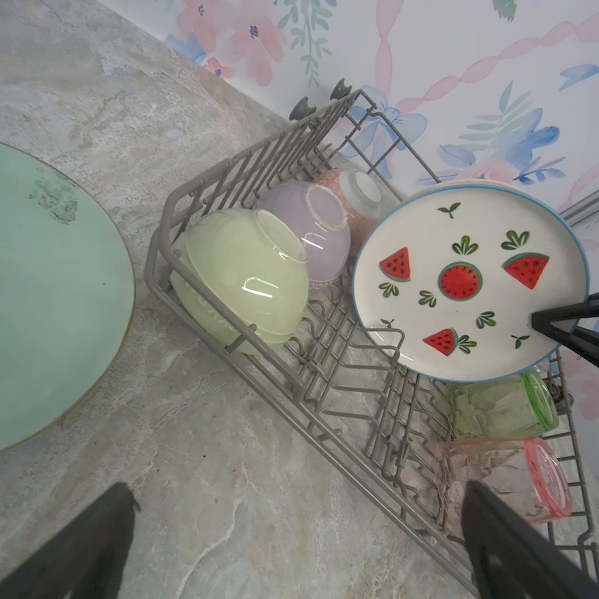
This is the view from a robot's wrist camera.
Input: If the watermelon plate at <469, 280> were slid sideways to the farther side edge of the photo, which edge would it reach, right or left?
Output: Left.
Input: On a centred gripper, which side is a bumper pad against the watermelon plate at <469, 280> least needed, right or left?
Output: Left.
